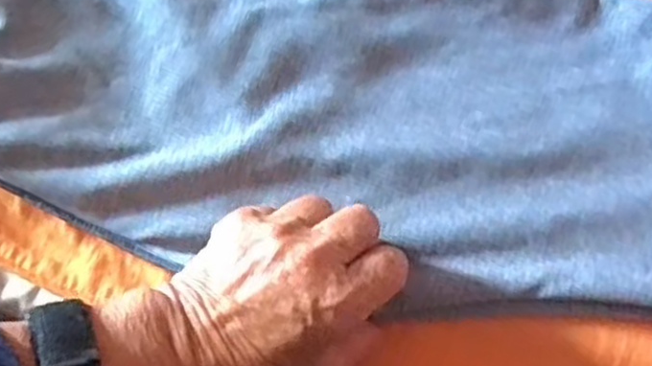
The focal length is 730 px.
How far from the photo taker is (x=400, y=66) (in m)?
0.423

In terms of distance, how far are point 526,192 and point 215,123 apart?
176mm

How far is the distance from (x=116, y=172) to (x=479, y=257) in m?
0.199

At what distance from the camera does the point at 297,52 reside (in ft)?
1.353

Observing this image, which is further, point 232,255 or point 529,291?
point 529,291

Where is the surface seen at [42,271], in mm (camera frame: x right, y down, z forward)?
(-150, 45, 389)

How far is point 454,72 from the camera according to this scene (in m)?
0.425

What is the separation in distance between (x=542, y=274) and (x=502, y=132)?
80 millimetres

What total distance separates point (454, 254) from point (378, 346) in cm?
6.3

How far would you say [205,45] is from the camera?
0.407 metres

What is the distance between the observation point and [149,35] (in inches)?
16.22

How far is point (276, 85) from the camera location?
0.409 m

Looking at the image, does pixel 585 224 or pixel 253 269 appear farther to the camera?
pixel 585 224

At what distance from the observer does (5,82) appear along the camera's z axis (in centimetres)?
38.8

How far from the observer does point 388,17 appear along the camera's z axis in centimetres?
42.5

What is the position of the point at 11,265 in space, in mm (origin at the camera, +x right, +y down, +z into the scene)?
(-166, 42, 388)

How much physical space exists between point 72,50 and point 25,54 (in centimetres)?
2.5

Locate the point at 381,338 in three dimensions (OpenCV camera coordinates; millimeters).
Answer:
(28, 78, 385)

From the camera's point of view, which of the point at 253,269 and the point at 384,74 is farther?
the point at 384,74

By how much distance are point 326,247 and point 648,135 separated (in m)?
0.210

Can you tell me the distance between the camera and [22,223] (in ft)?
1.314
